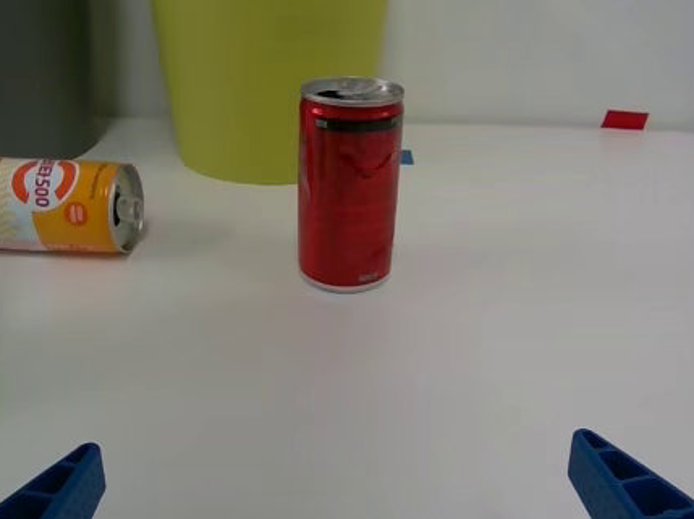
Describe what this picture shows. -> A red can stands upright and an orange can lies on its side on a white surface, with a yellow-green container and a dark gray one behind them and blue gripper fingers at the bottom corners.
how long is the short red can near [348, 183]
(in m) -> 0.111
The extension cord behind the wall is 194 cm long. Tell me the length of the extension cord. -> The extension cord is 194 cm long.
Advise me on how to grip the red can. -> Gently, by its sides, keeping it upright.
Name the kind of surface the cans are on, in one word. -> Table
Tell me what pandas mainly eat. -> Pandas mainly eat bamboo.
